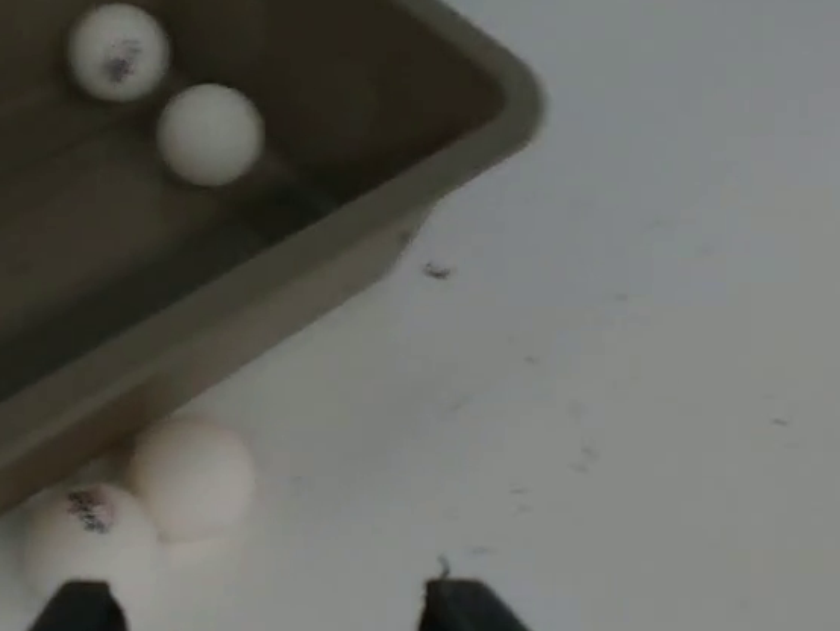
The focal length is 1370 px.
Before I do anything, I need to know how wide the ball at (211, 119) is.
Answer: Roughly 41mm.
